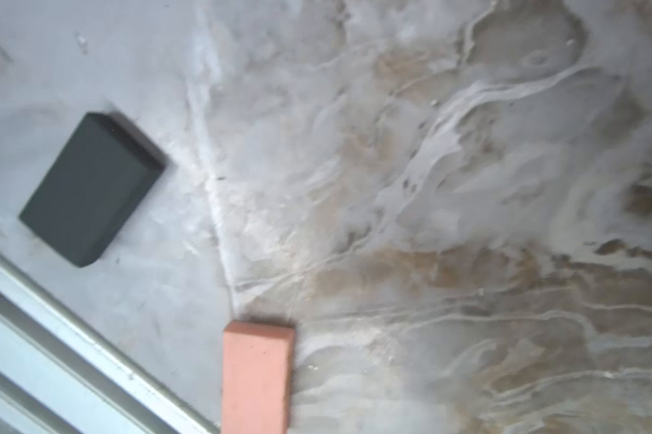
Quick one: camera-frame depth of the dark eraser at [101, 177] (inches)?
4.7
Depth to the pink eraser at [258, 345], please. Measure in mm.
133
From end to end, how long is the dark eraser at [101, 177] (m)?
0.046
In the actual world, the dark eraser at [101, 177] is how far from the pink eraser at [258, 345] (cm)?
7.2
